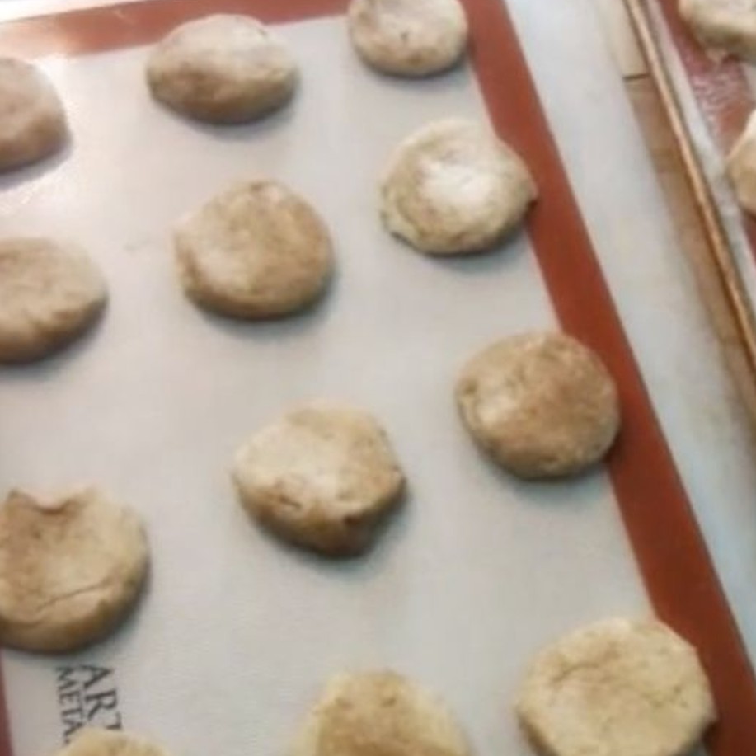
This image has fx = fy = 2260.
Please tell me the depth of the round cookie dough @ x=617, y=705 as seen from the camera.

0.755 meters

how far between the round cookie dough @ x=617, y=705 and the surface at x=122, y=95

0.318 meters

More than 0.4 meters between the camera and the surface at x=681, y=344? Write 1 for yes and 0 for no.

1

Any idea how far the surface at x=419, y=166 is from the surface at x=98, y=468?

0.173 meters

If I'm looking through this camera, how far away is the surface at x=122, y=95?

0.879 meters

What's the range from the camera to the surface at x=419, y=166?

0.864 meters

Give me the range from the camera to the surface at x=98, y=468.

0.791 meters

